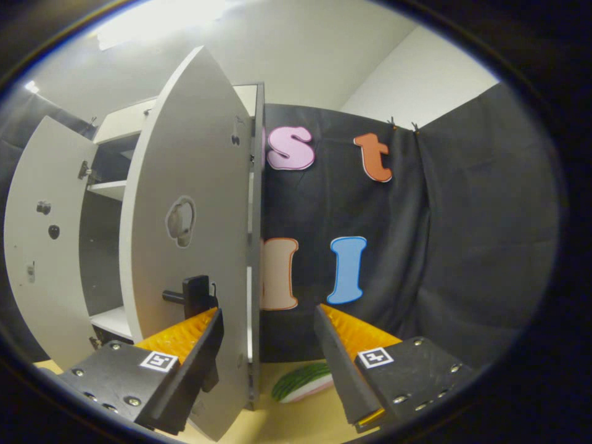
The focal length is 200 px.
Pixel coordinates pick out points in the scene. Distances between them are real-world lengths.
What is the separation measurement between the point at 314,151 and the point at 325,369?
3.215ft

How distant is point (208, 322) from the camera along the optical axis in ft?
0.37

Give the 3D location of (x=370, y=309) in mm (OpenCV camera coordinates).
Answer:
(351, 434, 766)

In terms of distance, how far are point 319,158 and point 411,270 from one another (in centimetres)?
71.1

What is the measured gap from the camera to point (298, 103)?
1.89 metres

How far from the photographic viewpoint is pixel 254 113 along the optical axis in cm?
38.4

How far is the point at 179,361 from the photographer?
5.8 cm

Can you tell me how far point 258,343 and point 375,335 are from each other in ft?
1.10

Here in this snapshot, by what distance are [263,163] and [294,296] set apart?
57.3 centimetres

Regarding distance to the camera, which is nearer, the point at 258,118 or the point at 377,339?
the point at 377,339

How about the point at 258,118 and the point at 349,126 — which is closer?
the point at 258,118

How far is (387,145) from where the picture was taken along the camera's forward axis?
0.85 meters

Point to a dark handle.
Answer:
(190, 295)

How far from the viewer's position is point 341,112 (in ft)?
2.73

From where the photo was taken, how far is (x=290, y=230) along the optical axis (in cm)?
73.3

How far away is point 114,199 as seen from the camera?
1.451ft

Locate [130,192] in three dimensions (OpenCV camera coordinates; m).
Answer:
(-0.108, -0.024, 0.096)

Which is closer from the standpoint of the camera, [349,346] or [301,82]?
[349,346]
